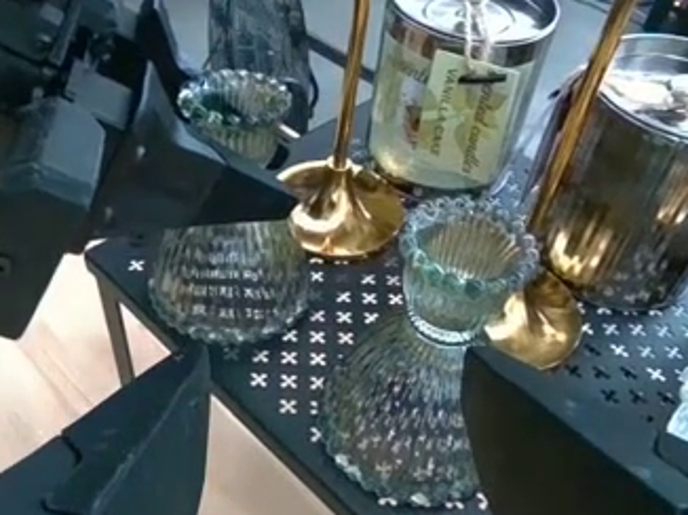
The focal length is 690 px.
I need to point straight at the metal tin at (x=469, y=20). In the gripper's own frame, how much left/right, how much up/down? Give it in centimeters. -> Go 6.7 centimeters right and 4.8 centimeters up.
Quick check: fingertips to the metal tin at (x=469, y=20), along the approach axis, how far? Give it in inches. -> Roughly 8.2 inches.
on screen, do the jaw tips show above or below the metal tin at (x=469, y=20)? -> The jaw tips appear below the metal tin at (x=469, y=20) in the picture.
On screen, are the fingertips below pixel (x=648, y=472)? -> No.
